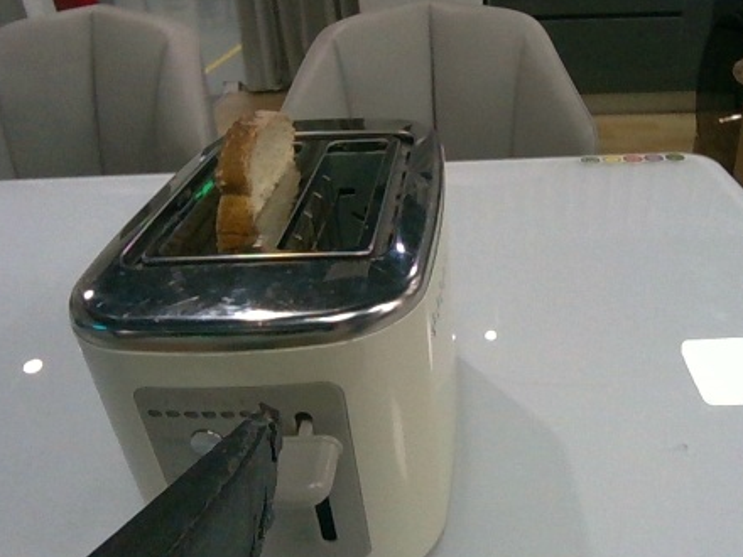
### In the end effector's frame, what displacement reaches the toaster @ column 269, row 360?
Left by 8.5 centimetres, down by 8.8 centimetres, forward by 12.5 centimetres.

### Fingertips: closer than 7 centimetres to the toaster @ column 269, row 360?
No.

